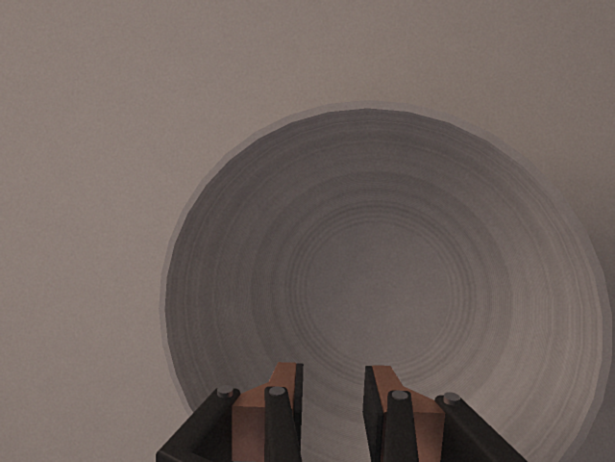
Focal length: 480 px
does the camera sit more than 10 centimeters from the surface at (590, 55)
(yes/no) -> yes
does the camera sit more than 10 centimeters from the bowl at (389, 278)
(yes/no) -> yes
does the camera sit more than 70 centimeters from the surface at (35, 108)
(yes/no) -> no
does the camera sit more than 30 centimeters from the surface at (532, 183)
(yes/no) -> no
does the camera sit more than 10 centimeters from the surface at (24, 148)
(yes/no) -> yes
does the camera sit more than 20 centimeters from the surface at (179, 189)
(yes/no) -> yes
